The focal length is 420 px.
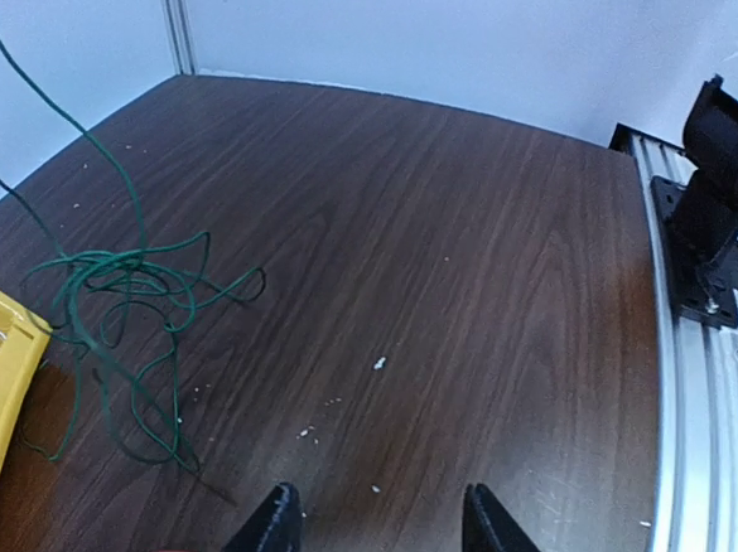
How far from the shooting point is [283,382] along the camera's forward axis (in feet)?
0.790

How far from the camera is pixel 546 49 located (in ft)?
1.426

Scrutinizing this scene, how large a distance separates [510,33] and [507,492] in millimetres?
486

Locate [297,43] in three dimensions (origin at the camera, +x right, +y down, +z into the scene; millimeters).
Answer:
(-108, -349, 567)

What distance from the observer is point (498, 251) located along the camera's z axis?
12.38 inches

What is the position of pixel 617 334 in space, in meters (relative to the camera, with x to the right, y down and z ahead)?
(0.172, 0.040, 0.258)

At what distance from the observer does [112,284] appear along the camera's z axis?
295mm

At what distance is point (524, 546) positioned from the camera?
0.062m

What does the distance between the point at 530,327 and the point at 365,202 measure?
0.172 metres

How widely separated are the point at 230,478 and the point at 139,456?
0.192 feet

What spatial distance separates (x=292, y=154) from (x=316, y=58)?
0.256 metres

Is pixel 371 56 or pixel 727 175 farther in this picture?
pixel 371 56

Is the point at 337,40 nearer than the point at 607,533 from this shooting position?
No

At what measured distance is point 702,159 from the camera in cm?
25.2

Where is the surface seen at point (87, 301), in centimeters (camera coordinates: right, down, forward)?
(-22.0, 1.9, 28.2)

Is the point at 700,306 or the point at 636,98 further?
the point at 636,98

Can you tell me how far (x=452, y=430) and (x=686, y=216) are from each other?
0.282 meters

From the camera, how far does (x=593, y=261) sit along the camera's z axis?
1.007ft

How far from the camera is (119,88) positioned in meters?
0.550

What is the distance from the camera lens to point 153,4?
1.767 feet

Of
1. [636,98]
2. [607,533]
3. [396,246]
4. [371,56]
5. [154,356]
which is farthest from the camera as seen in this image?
[371,56]

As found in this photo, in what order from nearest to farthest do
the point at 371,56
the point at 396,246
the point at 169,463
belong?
the point at 169,463
the point at 396,246
the point at 371,56

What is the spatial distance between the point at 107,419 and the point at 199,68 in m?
0.651
